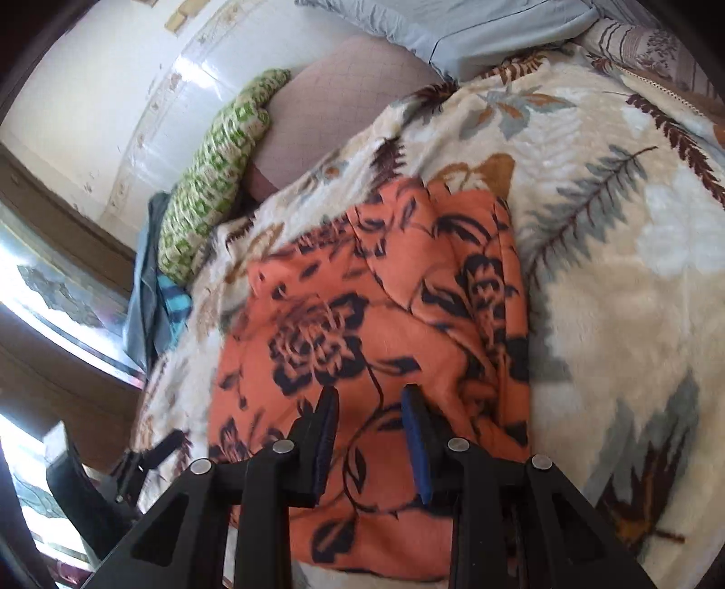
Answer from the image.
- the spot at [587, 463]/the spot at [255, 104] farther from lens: spot at [255, 104]
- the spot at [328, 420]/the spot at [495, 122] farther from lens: spot at [495, 122]
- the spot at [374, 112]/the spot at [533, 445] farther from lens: spot at [374, 112]
